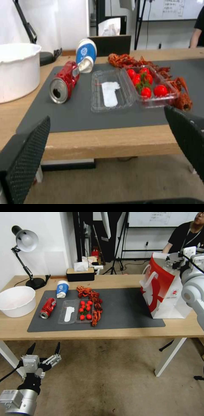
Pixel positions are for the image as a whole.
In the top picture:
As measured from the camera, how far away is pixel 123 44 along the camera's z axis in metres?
0.743

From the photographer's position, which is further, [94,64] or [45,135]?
[94,64]

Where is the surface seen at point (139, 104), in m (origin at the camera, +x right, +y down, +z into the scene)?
(0.087, 0.005, 0.326)

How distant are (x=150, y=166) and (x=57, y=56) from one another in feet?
3.300

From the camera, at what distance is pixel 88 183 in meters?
1.078

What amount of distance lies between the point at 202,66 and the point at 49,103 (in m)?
0.632

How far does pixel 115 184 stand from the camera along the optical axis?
1080 millimetres

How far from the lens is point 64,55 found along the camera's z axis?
786 millimetres

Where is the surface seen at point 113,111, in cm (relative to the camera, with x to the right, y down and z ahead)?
(2.7, 1.7, 33.3)

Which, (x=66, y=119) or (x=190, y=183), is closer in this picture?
(x=66, y=119)

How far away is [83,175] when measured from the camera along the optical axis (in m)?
1.134

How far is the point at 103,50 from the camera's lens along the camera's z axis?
0.741m

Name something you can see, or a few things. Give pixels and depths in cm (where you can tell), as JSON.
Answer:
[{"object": "red drink can", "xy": [64, 82], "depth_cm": 34.6}, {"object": "clear tray", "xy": [129, 91]}, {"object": "blue-and-white paper cup", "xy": [85, 56], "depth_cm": 55.4}]

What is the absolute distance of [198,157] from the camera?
0.085m

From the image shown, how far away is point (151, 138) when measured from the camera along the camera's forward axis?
262 millimetres

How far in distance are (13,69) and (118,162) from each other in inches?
42.53

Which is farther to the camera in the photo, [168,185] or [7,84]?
[168,185]

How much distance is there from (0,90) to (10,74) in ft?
0.142
